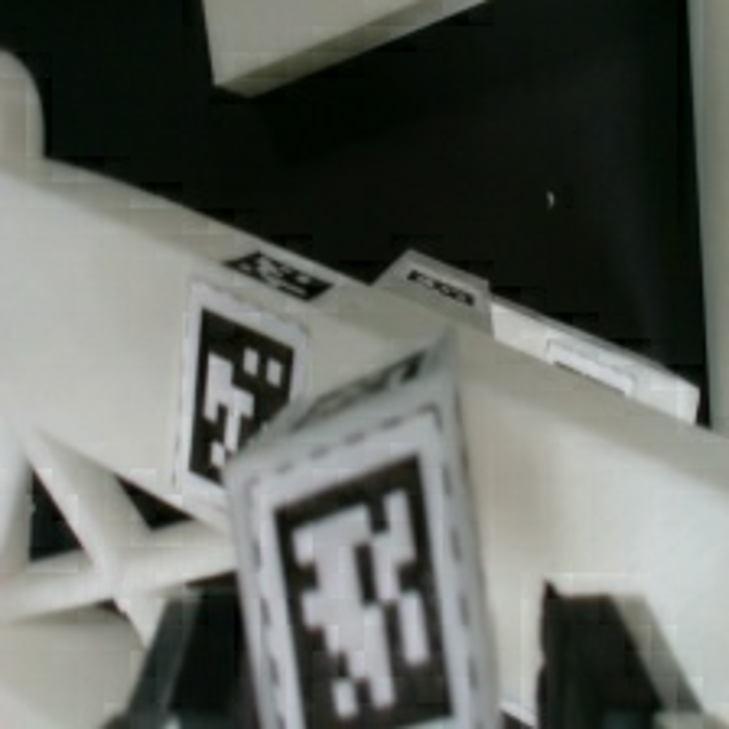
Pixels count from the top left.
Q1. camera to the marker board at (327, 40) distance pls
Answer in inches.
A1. 6.1 in.

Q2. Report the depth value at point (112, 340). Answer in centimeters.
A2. 11.4 cm.

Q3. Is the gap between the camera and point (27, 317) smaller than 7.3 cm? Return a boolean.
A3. False

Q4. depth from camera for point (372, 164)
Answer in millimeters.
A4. 188 mm.

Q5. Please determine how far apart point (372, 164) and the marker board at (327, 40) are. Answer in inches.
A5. 1.5 in.

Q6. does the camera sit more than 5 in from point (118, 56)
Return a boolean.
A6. True

